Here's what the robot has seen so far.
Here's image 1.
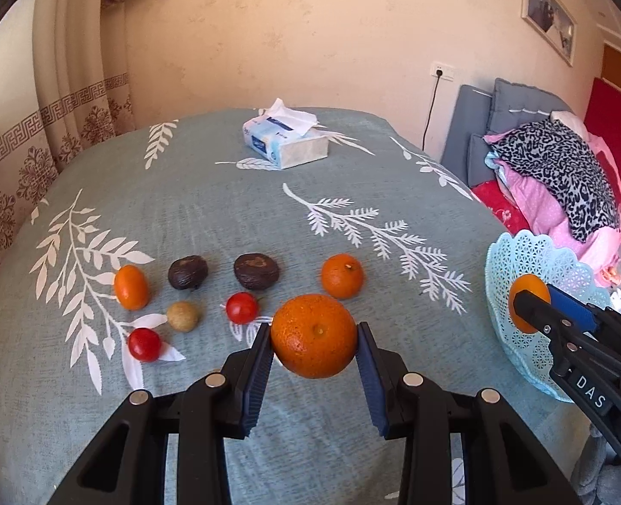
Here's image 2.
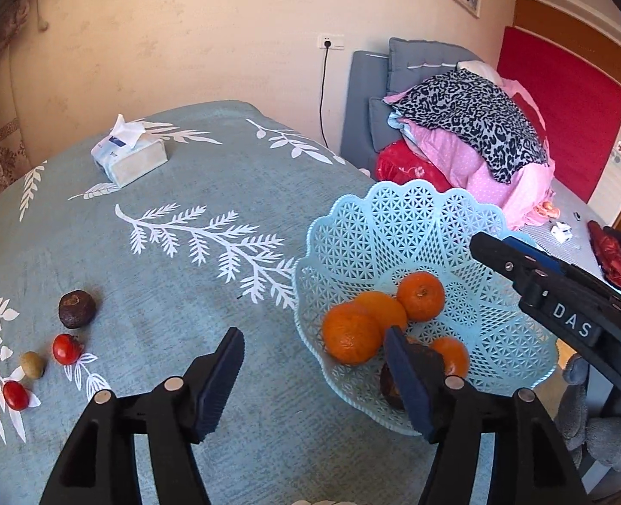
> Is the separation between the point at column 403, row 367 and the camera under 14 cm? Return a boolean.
true
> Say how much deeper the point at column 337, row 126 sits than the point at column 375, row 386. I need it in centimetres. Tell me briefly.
138.8 cm farther.
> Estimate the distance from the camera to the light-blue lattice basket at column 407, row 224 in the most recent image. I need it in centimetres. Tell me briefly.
Close to 24.5 cm.
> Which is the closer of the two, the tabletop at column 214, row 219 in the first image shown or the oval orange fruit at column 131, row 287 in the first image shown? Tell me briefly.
Closer: the oval orange fruit
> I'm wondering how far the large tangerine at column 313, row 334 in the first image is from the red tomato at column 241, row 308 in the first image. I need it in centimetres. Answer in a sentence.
The distance is about 11.2 cm.
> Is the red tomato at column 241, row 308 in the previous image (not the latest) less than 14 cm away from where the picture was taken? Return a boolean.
false
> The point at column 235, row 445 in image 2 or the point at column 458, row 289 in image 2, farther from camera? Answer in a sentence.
The point at column 458, row 289 in image 2 is further away.
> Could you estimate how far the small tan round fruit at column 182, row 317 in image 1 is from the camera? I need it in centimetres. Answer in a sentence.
The depth is 18.9 cm.
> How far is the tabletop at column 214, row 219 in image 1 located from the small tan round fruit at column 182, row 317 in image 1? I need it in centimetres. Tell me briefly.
Estimated: 14.3 cm.
